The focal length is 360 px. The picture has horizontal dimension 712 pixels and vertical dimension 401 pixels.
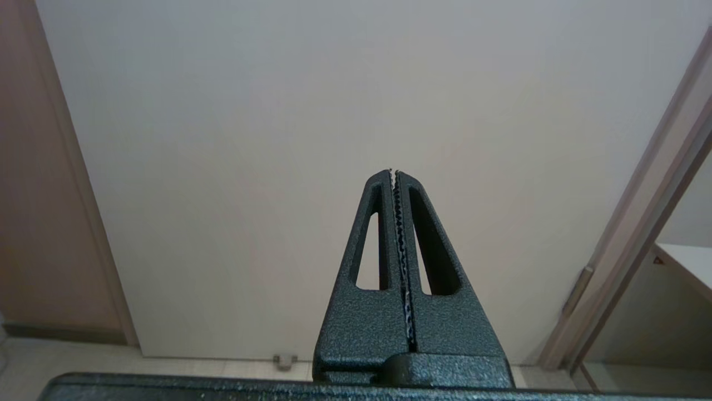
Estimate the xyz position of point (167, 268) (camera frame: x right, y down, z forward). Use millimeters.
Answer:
(-366, 130, 696)

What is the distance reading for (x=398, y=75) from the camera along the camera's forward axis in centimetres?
53.4

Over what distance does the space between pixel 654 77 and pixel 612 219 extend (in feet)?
0.851

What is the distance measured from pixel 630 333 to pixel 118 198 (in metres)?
1.080

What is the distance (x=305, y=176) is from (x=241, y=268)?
239 mm

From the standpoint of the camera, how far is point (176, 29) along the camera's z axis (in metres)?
0.495

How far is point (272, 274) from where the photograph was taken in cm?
71.1

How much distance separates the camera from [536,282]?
74.7 centimetres

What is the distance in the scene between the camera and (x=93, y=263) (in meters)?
0.730

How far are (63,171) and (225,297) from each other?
1.203 ft

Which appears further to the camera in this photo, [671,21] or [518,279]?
[518,279]

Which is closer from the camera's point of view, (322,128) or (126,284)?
(322,128)

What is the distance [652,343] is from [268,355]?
2.896 feet

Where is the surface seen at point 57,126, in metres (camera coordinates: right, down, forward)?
(-0.496, -0.123, 0.592)

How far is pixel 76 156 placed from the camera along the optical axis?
60.4 centimetres

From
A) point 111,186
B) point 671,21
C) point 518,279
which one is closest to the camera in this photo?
point 671,21

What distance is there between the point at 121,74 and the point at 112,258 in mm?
369

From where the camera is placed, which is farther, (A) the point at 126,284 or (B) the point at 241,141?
(A) the point at 126,284

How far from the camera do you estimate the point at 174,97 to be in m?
0.540

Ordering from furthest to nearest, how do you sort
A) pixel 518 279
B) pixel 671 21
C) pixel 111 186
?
pixel 518 279
pixel 111 186
pixel 671 21

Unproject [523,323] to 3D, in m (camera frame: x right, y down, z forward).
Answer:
(0.378, 0.278, 0.809)

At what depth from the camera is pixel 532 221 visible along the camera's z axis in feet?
2.192

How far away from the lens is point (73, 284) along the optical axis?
757 millimetres
